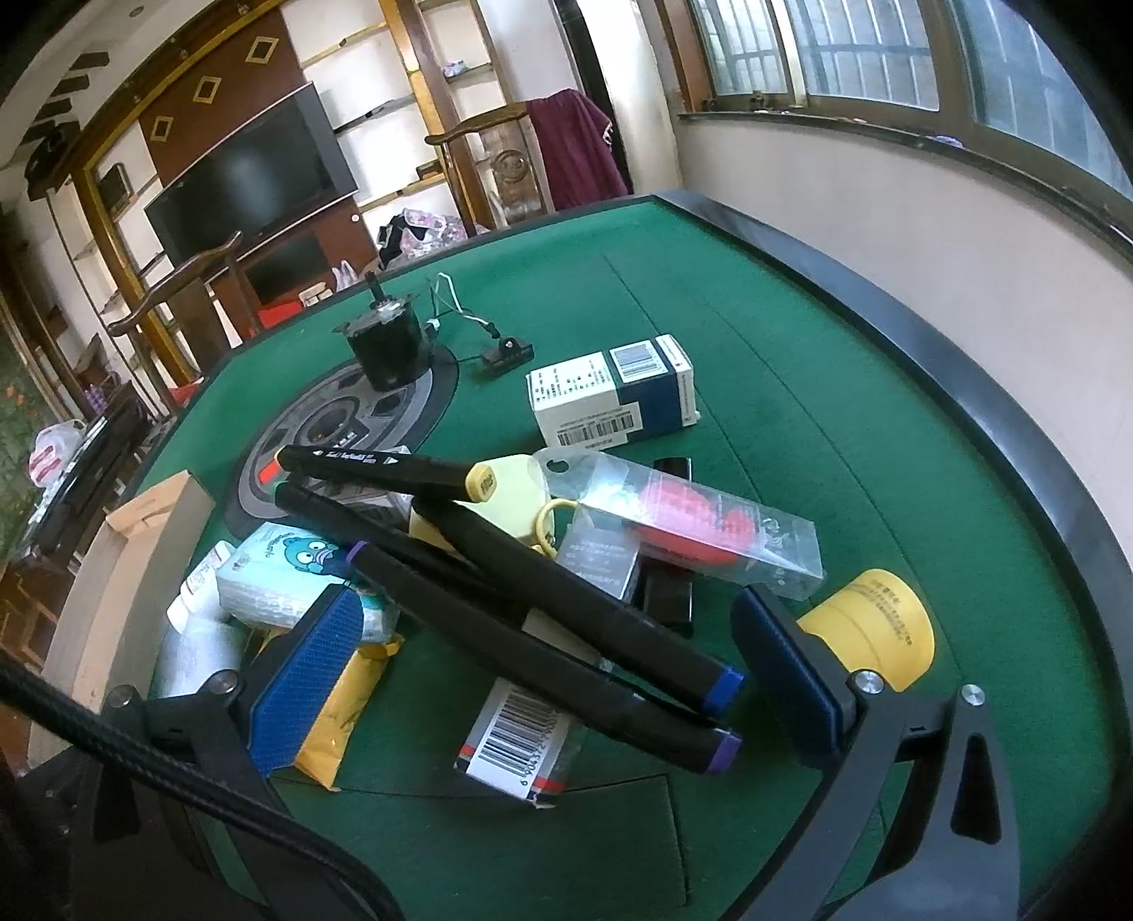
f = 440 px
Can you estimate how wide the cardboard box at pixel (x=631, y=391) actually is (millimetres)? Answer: Around 44 mm across.
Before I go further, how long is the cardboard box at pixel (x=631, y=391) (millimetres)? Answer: Estimated 72 mm.
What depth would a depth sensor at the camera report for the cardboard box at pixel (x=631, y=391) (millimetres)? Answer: That's 185 mm.
